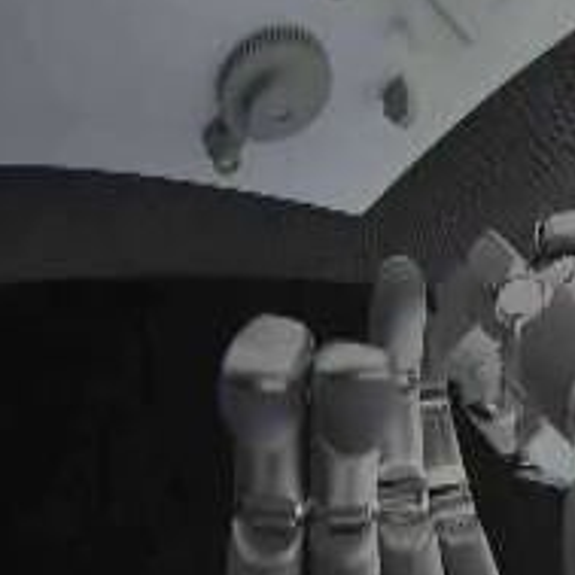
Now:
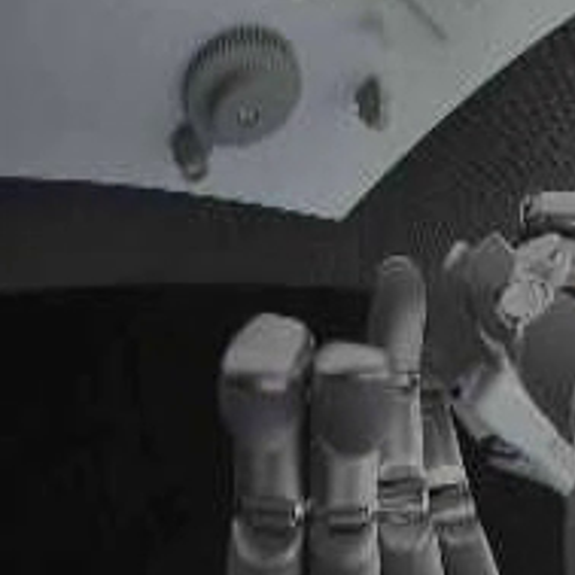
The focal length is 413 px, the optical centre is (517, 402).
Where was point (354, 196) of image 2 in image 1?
[376, 192]
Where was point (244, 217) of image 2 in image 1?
[270, 211]
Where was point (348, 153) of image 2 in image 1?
[373, 150]
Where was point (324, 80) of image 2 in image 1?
[353, 79]
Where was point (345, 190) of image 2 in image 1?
[368, 186]
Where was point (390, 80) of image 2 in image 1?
[416, 80]
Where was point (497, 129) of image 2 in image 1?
[514, 128]
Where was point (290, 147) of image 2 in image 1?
[318, 144]
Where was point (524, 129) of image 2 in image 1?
[540, 128]
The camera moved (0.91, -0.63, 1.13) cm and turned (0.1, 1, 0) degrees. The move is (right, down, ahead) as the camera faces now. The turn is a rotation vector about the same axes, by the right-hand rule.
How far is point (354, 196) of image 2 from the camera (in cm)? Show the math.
In image 1: (376, 192)
Lens distortion: too large to triangulate
Estimated depth ≈ 31.5 cm
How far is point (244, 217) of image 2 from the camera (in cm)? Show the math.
In image 1: (270, 211)
Lens distortion: too large to triangulate
Estimated depth ≈ 25.8 cm
